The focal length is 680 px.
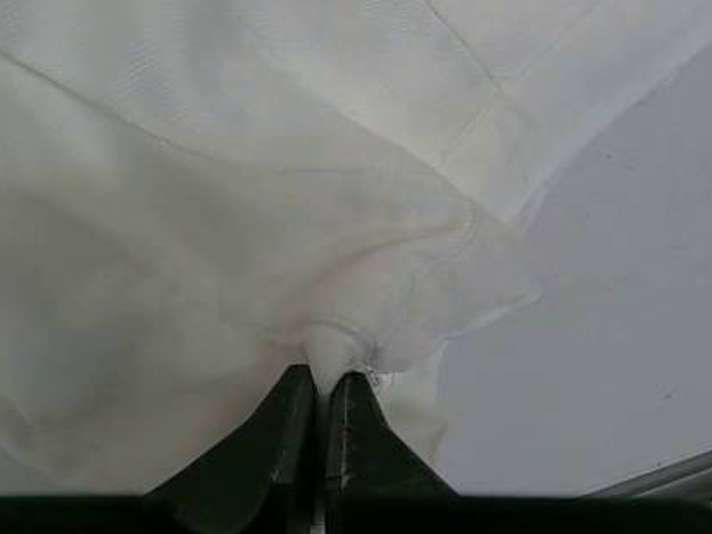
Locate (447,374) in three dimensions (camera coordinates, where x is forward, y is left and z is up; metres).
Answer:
(0.220, -0.030, -0.035)

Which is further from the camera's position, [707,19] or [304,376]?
[707,19]

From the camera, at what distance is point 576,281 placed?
22.7 cm

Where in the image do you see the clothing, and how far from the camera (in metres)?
[159,147], 0.164 metres

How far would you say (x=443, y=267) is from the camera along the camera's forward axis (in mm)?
178

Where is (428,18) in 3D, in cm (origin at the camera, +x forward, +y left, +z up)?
(17.6, -1.8, 6.3)

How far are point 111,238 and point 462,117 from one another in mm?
98

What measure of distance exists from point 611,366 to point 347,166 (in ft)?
0.441

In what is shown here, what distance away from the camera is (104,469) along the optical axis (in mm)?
181

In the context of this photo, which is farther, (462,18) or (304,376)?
(462,18)

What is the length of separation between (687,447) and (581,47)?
0.593 feet

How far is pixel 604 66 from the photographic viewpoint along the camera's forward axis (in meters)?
0.196

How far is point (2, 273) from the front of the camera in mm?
163

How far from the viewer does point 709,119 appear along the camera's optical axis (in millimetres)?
223

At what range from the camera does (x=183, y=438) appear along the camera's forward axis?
0.176m

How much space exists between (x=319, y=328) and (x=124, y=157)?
0.062 m

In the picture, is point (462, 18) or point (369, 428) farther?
point (462, 18)

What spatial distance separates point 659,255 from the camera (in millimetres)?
236
